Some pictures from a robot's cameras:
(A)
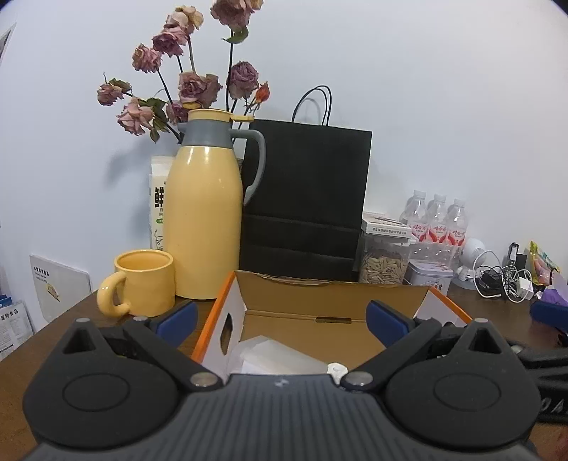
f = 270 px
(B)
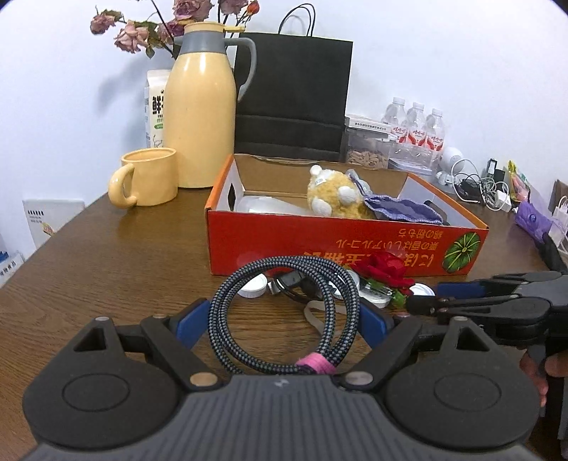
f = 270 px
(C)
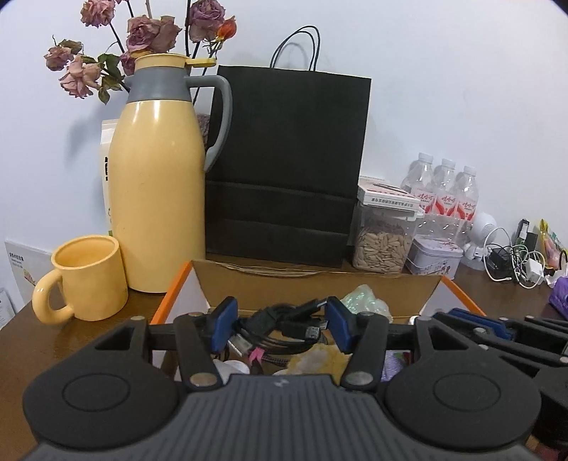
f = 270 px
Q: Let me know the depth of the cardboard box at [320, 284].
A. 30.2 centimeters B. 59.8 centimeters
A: A. 30.2 centimeters
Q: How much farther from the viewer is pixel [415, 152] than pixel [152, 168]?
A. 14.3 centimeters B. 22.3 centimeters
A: B. 22.3 centimeters
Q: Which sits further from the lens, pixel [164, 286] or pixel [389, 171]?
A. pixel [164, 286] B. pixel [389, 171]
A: B. pixel [389, 171]
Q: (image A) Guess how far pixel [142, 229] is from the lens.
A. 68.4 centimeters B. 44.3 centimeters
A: A. 68.4 centimeters
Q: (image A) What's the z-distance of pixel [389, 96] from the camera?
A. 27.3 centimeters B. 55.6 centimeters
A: B. 55.6 centimeters
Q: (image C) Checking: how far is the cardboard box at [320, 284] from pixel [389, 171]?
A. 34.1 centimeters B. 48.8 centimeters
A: A. 34.1 centimeters
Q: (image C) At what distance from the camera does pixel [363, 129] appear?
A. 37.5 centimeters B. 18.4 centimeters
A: A. 37.5 centimeters
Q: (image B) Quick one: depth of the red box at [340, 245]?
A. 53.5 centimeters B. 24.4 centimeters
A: B. 24.4 centimeters
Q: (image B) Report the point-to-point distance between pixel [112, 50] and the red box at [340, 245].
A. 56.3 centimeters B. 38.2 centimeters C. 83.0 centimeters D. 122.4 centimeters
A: C. 83.0 centimeters
